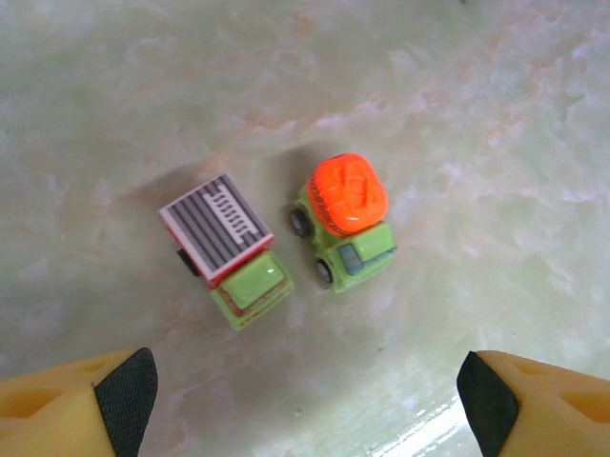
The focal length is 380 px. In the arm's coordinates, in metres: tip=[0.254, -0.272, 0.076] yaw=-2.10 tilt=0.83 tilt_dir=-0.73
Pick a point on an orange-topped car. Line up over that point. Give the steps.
Orange-topped car: pixel (339, 209)
Spot straight below the gripper: (277, 343)
Gap right in the image: about 0.016 m
Gap up in the image: about 0.046 m
Image right, in the arm's axes = (cos(yaw), sin(yaw)) = (cos(-2.10), sin(-2.10)) = (-0.505, -0.863)
Image up, in the arm's axes = (-sin(yaw), cos(yaw)) = (0.863, -0.505)
Move = gap right * image right + gap up * image up = 0.016 * (-0.505, -0.863) + 0.046 * (0.863, -0.505) = (0.032, -0.037) m
Goal = tip + move = (0.254, -0.272) + (0.032, -0.037) = (0.286, -0.309) m
Length of the move = sqrt(0.032^2 + (-0.037)^2) = 0.049 m
Lined up before moving (within 0.02 m)? 0.049 >= 0.02, so no
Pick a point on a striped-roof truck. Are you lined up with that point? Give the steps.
Striped-roof truck: pixel (223, 238)
Spot straight below the gripper: (277, 343)
Gap right in the image: about -0.025 m
Gap up in the image: about 0.032 m
Image right, in the arm's axes = (cos(yaw), sin(yaw)) = (cos(-2.10), sin(-2.10)) = (-0.505, -0.863)
Image up, in the arm's axes = (-sin(yaw), cos(yaw)) = (0.863, -0.505)
Move = gap right * image right + gap up * image up = -0.025 * (-0.505, -0.863) + 0.032 * (0.863, -0.505) = (0.040, 0.005) m
Goal = tip + move = (0.254, -0.272) + (0.040, 0.005) = (0.294, -0.267) m
Length of the move = sqrt(0.040^2 + 0.005^2) = 0.040 m
Lined up (within 0.02 m)? 0.040 >= 0.02, so no
